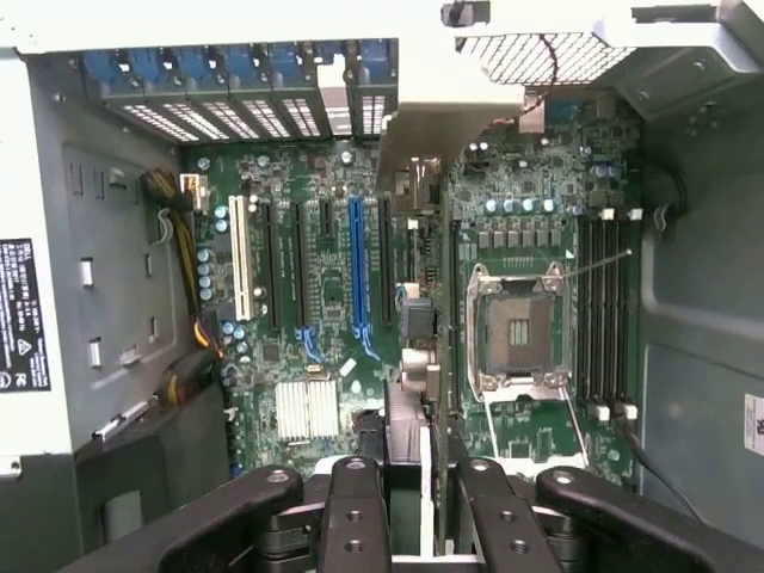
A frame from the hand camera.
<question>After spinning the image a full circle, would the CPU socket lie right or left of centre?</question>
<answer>right</answer>
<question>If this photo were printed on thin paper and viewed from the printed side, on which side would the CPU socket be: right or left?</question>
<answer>right</answer>
